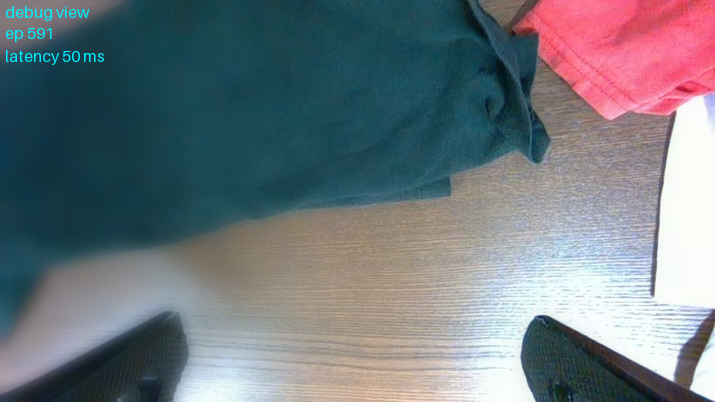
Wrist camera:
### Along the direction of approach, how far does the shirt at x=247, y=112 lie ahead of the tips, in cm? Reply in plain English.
20.0 cm along the approach axis.

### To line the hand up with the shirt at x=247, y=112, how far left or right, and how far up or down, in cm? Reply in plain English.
8.1 cm to the left and 1.9 cm up in the gripper's frame.

